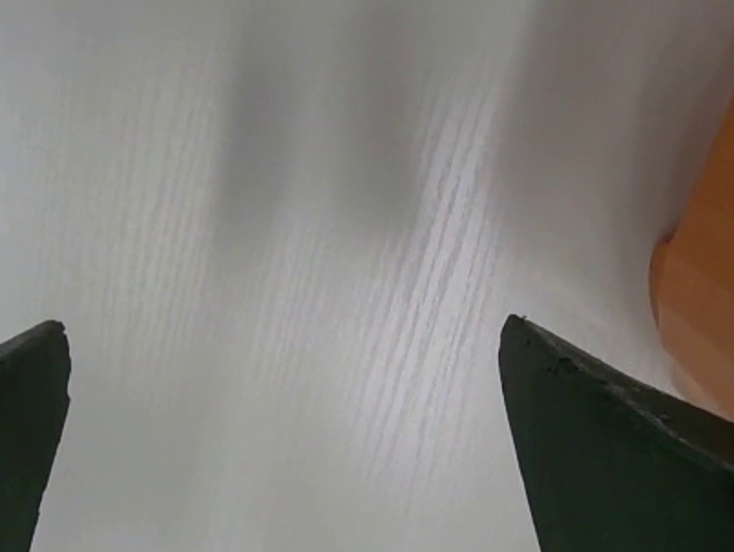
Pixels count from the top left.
Query: Is the surface at x=601, y=479 nearer the camera than the surface at x=218, y=134 is? True or false?
Result: true
Query: Please determine how far apart the surface at x=524, y=53 and the surface at x=601, y=479 are. [inches]
Result: 6.4 inches
Query: Can you tell how far the surface at x=24, y=242 is from the camera (inches)?
Result: 9.4 inches
